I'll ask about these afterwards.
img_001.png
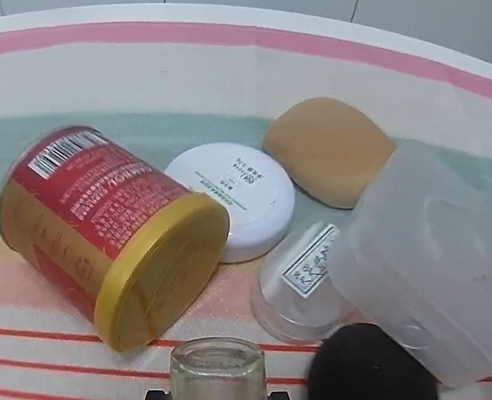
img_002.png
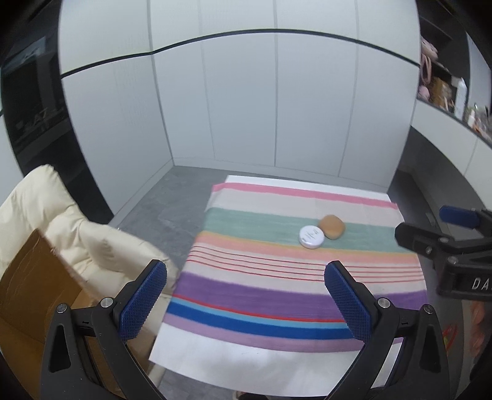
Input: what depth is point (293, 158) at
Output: 1258 mm.
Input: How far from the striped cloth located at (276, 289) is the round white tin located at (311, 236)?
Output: 141 mm.
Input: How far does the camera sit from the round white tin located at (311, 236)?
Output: 387 mm.
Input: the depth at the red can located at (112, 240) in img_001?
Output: 109 mm.
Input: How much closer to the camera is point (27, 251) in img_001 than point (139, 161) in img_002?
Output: 1065 mm.
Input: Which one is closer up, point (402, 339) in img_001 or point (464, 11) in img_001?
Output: Point (402, 339) in img_001.
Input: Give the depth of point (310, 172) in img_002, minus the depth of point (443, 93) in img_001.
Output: 1003 mm.
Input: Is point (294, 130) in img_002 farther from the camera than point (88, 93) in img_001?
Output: Yes.
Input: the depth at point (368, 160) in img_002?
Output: 1064 mm.
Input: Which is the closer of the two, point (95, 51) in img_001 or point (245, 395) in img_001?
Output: Point (245, 395) in img_001.
